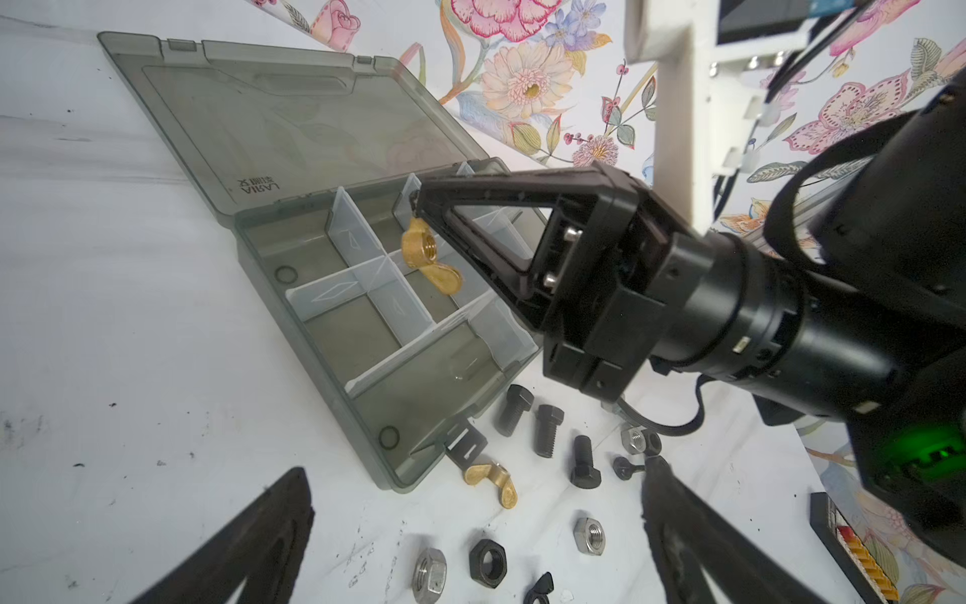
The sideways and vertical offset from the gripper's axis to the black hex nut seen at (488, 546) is 0.9 centimeters to the right and 16.8 centimeters down.
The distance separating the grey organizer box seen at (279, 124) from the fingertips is 36.1 centimeters.
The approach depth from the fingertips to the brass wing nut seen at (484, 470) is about 11.8 centimeters.
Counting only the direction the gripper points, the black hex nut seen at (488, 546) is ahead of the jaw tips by 7.7 centimeters.
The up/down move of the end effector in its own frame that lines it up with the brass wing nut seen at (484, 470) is 14.8 centimeters down.
